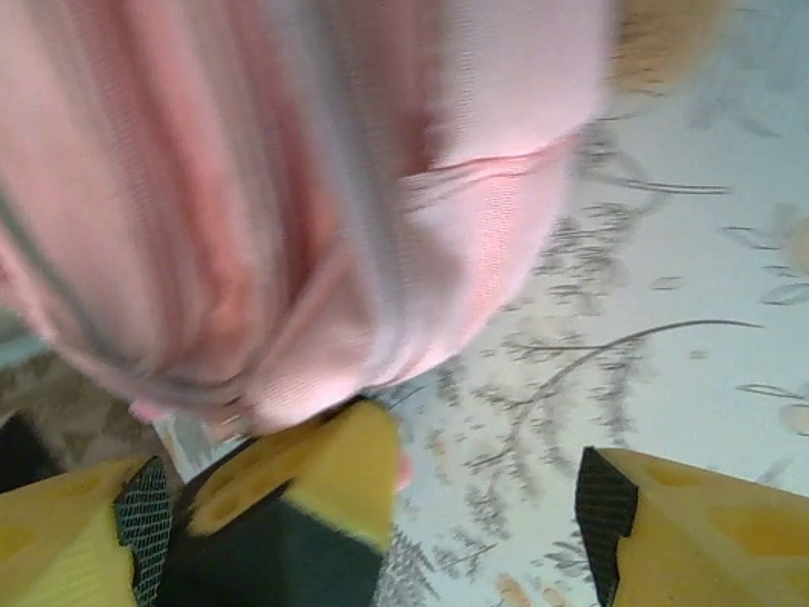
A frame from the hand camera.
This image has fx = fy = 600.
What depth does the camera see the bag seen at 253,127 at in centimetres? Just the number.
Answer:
13.3
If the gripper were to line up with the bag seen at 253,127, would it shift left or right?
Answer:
left
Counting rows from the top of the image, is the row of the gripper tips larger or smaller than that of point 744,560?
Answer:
smaller
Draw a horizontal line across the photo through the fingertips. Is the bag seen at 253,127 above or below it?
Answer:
above
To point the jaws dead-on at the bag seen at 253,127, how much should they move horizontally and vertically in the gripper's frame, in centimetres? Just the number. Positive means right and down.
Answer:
(-2.5, -4.0)
